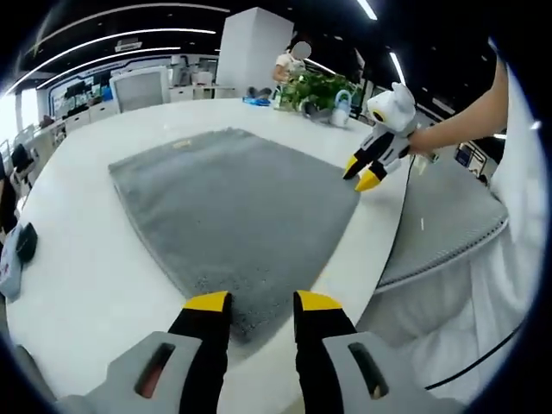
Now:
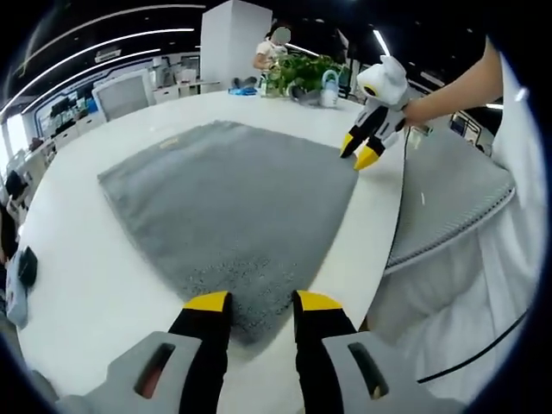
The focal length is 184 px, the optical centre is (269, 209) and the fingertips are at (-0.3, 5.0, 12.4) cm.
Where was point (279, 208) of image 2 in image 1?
[283, 220]
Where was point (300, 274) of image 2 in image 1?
[299, 283]
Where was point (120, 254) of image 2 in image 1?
[126, 246]
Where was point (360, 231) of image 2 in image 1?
[356, 250]
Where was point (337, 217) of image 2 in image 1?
[337, 234]
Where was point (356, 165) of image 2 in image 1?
[357, 186]
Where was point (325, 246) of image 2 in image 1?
[323, 260]
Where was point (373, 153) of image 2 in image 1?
[375, 178]
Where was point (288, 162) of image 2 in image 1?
[294, 177]
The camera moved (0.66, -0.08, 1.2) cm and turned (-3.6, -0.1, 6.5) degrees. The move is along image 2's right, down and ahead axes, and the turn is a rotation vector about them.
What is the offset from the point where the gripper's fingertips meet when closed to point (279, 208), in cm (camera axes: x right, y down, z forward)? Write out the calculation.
In image 1: (283, 220)
Lens distortion: small
Corrected for the turn = (283, 220) rotated by (3.6, 0.1, -6.5) degrees = (284, 207)
Disparity in x = 284 - 279 = 5 px, too small to triangulate
Estimated depth: about 19.7 cm
Right of the camera = (x - centre x) * depth / focal length = (279 - 269) * 19.7 / 184 = 1.1 cm
Down from the camera = (y - centre y) * depth / focal length = (208 - 209) * 19.7 / 184 = -0.1 cm
From the fingertips = (right, down, depth) - fingertips = (1.1, -0.1, 19.7) - (-0.3, 5.0, 12.4) = (1.4, -5.1, 7.3) cm
Between the fingers? no
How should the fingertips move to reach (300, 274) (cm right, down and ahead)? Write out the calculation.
In image 1: (299, 283)
Lens distortion: small
Corrected for the turn = (299, 283) rotated by (3.6, 0.1, -6.5) degrees = (306, 266)
Disparity in y = 266 - 274 = -8 px, too small to triangulate
Estimated depth: about 14.1 cm
Right of the camera: about 2.5 cm
Down from the camera: about 5.3 cm
From the fingertips = (right, down, depth) - fingertips = (2.5, 5.3, 14.1) - (-0.3, 5.0, 12.4) = (2.8, 0.3, 1.7) cm
Between the fingers? no
